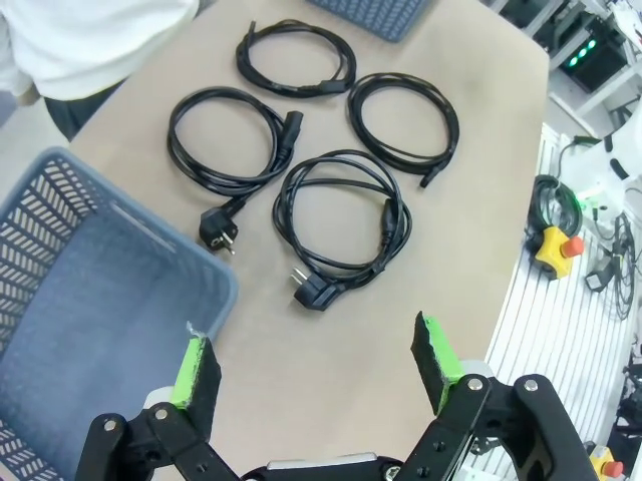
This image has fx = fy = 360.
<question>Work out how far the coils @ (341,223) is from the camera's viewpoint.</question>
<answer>Somewhere near 0.424 m.</answer>
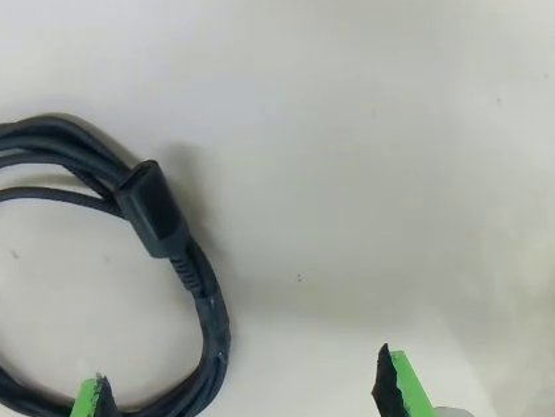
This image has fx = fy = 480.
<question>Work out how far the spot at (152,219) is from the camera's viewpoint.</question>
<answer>Somewhere near 0.153 m.</answer>
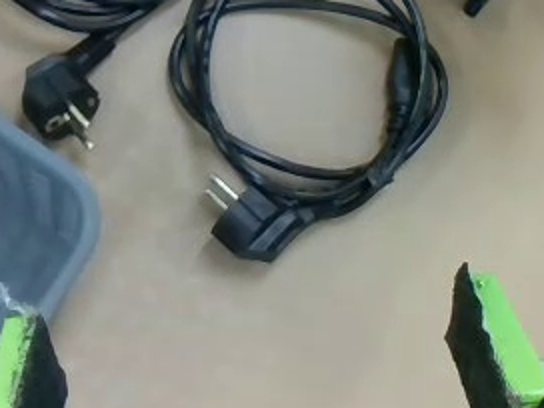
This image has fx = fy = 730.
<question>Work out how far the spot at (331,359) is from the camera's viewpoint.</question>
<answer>Somewhere near 0.393 m.</answer>
